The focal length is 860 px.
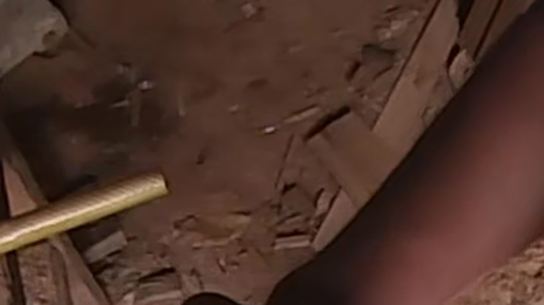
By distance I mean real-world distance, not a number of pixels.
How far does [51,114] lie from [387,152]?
64.3 cm

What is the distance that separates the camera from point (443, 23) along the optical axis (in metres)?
1.794

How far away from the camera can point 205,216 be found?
1.576m

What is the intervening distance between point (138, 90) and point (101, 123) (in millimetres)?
103

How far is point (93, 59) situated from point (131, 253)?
427mm

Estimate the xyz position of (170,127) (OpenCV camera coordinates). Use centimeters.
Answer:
(-19.7, -4.8, 167.6)

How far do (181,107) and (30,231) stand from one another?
3.103ft

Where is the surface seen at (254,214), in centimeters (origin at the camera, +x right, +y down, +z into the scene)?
(-3.1, 11.2, 159.0)

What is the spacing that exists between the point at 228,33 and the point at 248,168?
12.61 inches

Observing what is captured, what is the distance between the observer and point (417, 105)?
170.2cm

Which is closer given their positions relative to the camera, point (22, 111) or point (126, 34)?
point (22, 111)

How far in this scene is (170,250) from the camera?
1542 millimetres

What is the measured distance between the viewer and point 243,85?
1.727 metres

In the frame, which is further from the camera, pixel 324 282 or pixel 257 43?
pixel 257 43

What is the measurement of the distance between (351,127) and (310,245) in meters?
0.238

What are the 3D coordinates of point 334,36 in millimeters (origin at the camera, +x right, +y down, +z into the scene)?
(128, -239, 1759)

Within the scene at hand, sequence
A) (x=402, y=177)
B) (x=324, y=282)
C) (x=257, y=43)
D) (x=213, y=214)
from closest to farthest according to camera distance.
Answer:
(x=324, y=282) → (x=402, y=177) → (x=213, y=214) → (x=257, y=43)

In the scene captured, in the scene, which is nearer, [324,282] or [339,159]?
[324,282]

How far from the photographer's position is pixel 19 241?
2.527 feet

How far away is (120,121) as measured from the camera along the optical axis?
1673 millimetres

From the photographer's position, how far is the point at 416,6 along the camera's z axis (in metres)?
1.807

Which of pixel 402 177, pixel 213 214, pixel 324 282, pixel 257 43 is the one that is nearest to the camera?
pixel 324 282

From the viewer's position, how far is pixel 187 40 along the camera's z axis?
1.768 meters
